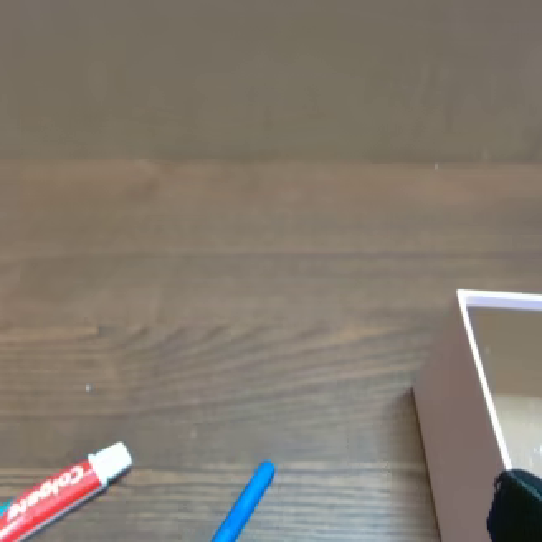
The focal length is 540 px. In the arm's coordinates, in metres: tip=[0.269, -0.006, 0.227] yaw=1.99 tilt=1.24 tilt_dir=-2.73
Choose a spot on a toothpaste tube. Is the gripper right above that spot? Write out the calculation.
Toothpaste tube: at (27, 513)
Where the gripper would land: below the picture
Error right in the picture ≈ -0.112 m
Error up in the picture ≈ 0.086 m
Picture right, in the arm's axes = (cos(yaw), sin(yaw)) = (cos(1.99), sin(1.99)) = (-0.407, 0.913)
Picture up, in the arm's axes = (-sin(yaw), cos(yaw)) = (-0.913, -0.407)
Move = error right · picture right + error up · picture up = -0.112 · (-0.407, 0.913) + 0.086 · (-0.913, -0.407) = (-0.033, -0.137) m
Target = tip + move = (0.269, -0.006) + (-0.033, -0.137) = (0.236, -0.143) m
Length of the move = √((-0.033)² + (-0.137)²) = 0.141 m
Lined up (within 0.02 m)? 0.141 ≥ 0.02, so no
